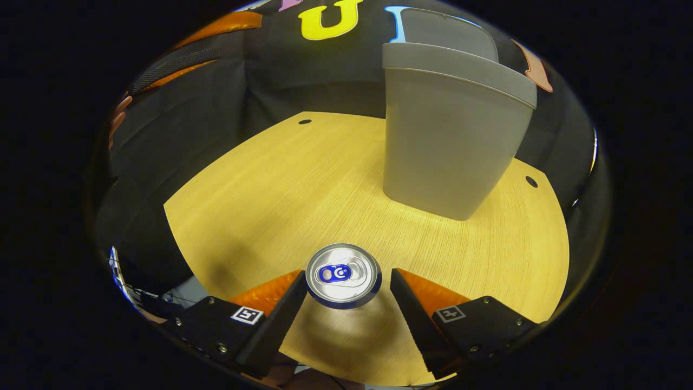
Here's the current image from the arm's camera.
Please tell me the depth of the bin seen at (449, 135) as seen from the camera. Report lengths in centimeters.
16.8 centimetres

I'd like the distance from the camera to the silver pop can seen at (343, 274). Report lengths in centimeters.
12.8 centimetres

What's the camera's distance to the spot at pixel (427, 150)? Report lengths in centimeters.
20.0 centimetres

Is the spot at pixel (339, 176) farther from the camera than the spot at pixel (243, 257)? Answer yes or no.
Yes

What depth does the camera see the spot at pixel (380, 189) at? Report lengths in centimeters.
32.4 centimetres

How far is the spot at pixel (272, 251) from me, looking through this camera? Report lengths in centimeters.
24.0 centimetres

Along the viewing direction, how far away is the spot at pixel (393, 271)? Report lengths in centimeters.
14.0 centimetres

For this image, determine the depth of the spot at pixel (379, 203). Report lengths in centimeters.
30.0 centimetres

